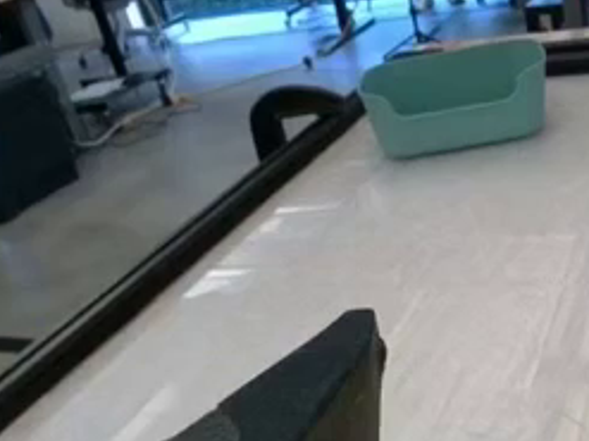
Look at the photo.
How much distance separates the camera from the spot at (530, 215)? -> 19.4in
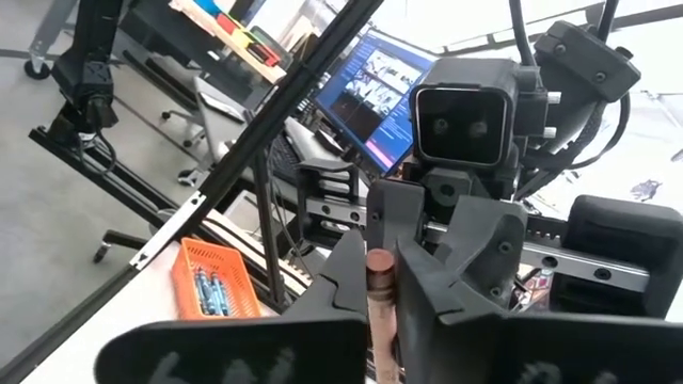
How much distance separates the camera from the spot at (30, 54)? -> 81.2in
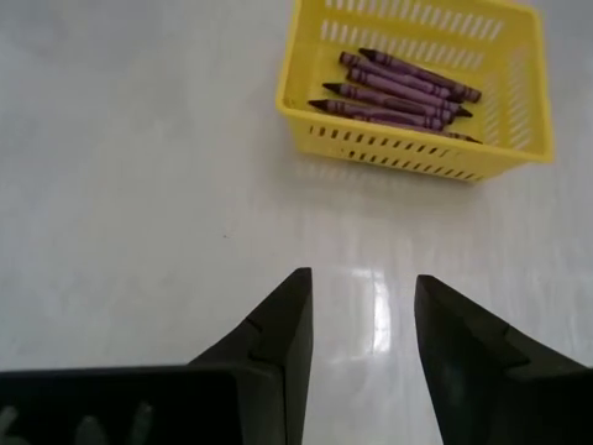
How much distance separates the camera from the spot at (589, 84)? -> 11.9in
